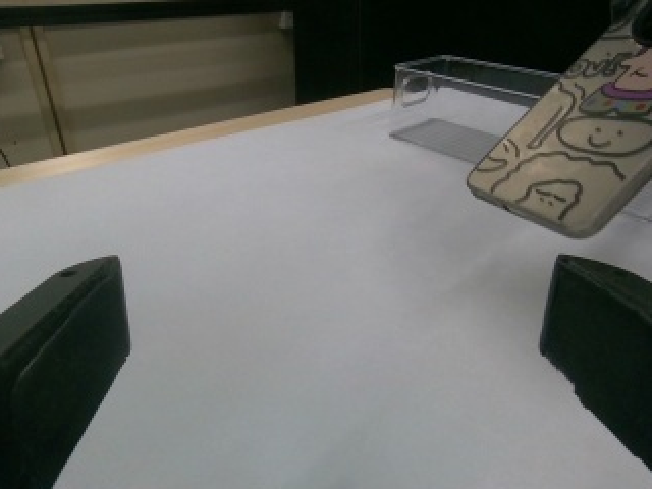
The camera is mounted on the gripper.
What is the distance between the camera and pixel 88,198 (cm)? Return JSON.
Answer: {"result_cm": 32.8}
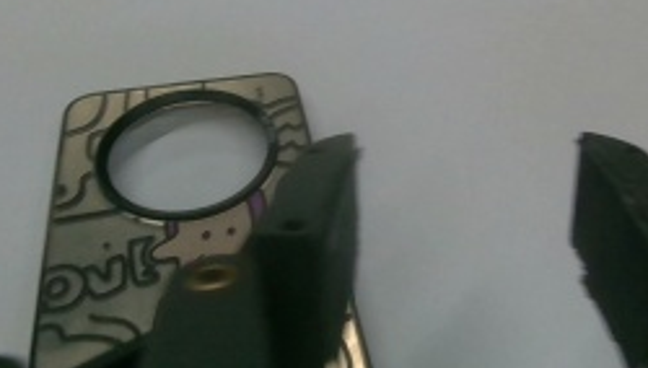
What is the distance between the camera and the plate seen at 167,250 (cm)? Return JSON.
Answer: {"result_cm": 16.9}
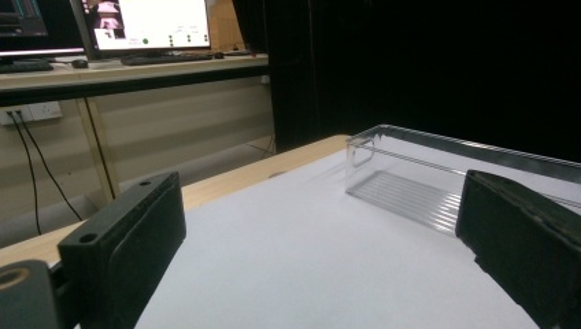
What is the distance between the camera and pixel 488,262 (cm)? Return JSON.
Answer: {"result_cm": 8.3}
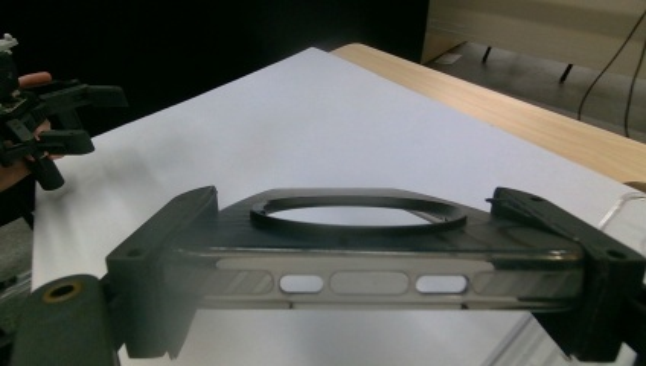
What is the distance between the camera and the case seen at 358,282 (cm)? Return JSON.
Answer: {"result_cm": 6.5}
